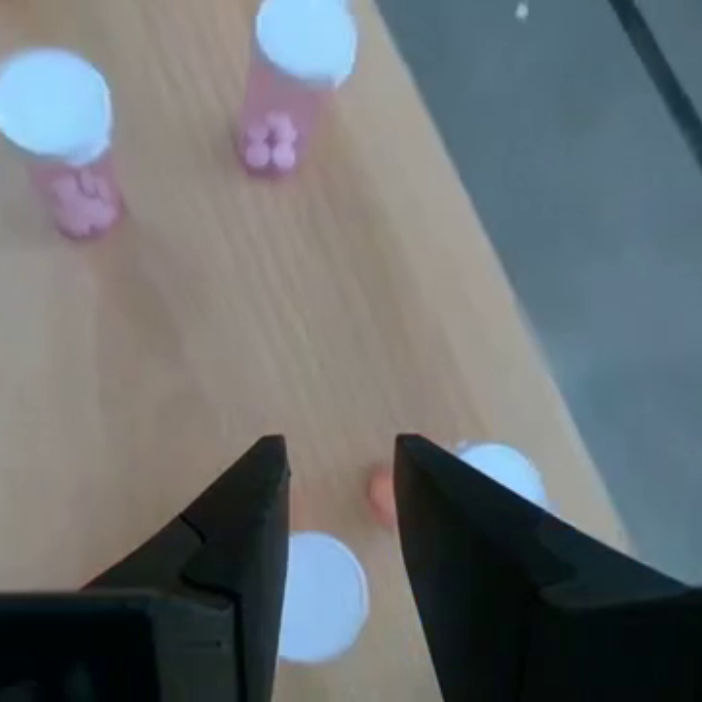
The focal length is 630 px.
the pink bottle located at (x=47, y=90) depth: 5.6 in
